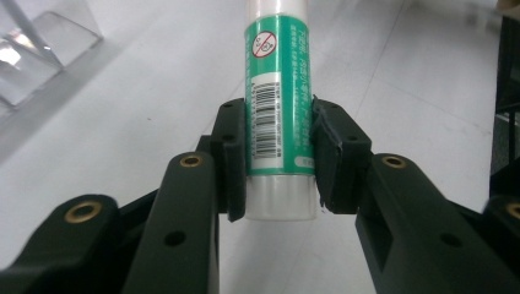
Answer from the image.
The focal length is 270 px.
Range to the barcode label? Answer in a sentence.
The distance between the lens and the barcode label is 10.1 cm.

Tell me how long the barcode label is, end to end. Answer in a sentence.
The estimated length of the barcode label is 3.6 cm.

